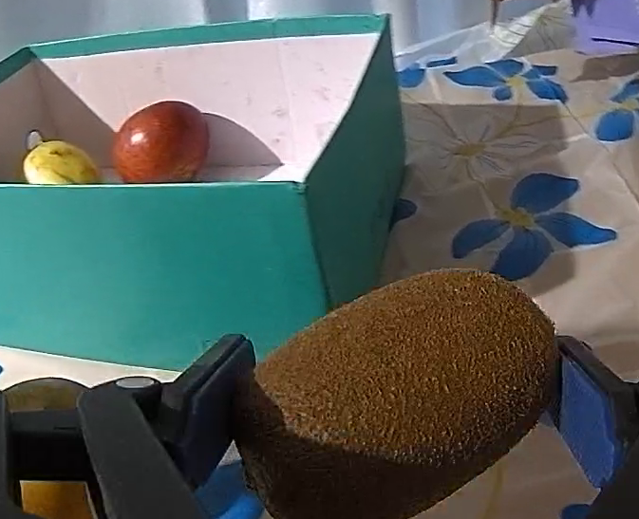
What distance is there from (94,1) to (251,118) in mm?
194

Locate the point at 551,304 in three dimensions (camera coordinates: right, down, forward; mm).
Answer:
(114, 24, 340)

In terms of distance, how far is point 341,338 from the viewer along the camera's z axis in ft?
0.402

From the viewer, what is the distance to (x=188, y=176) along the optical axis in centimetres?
46.5

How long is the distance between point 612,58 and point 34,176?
1.583 feet

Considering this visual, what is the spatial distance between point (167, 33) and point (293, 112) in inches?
4.06

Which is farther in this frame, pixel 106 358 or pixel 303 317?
pixel 106 358

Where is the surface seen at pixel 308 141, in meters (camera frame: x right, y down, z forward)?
(-0.008, -0.081, 0.483)

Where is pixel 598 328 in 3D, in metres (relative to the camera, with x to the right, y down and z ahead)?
(0.132, 0.035, 0.319)

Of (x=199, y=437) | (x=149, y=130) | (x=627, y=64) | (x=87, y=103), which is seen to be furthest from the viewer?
(x=627, y=64)

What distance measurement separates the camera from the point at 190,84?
0.478 m

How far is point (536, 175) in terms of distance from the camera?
1.429ft

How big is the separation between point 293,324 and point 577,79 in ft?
1.237

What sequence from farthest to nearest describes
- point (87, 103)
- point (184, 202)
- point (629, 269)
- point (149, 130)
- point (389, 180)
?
point (87, 103), point (149, 130), point (389, 180), point (629, 269), point (184, 202)

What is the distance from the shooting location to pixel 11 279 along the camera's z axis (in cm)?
33.5

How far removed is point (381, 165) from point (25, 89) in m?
0.288

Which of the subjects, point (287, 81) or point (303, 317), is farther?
point (287, 81)

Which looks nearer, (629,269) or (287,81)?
(629,269)

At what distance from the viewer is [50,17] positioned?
0.536 metres

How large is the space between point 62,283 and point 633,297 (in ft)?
0.921

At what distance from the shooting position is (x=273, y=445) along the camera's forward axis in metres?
0.113

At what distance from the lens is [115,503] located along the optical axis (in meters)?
0.070

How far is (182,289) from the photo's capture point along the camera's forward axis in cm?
30.6
